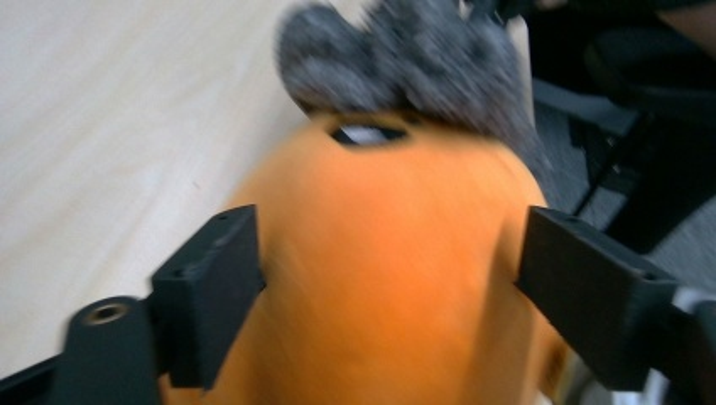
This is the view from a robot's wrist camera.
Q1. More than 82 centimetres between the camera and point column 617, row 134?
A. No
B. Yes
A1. B

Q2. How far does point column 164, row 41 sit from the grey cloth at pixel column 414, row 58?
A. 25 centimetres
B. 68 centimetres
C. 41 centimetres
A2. A

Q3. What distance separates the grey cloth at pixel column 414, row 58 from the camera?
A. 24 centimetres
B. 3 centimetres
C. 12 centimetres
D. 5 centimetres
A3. C

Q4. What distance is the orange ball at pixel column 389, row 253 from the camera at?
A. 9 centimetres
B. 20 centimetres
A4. A

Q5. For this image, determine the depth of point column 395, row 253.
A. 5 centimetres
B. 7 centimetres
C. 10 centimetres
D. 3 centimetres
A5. C

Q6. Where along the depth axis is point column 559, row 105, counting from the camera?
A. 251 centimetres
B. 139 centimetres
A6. B

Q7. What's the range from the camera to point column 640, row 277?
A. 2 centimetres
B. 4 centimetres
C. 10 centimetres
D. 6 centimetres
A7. D

